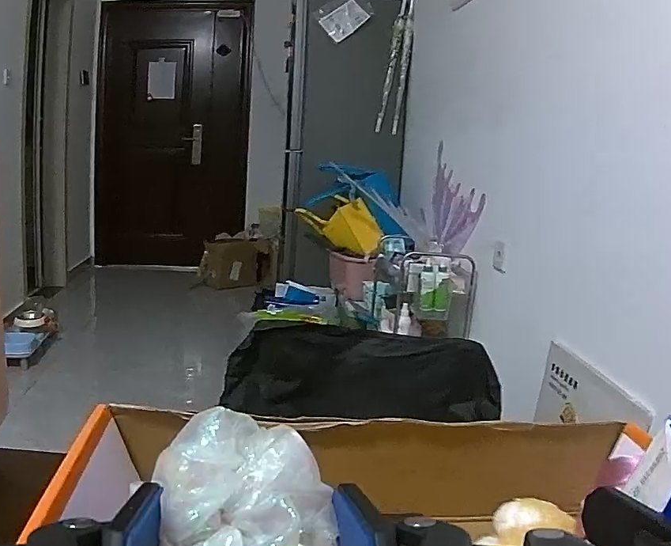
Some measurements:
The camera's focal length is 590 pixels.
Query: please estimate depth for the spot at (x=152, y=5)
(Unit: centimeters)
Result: about 408cm
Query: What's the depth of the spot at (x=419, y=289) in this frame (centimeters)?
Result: about 179cm
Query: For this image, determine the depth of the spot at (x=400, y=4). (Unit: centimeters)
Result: about 268cm
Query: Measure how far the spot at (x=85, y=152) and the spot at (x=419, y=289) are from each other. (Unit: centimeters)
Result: about 326cm
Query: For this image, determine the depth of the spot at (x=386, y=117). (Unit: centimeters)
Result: about 280cm
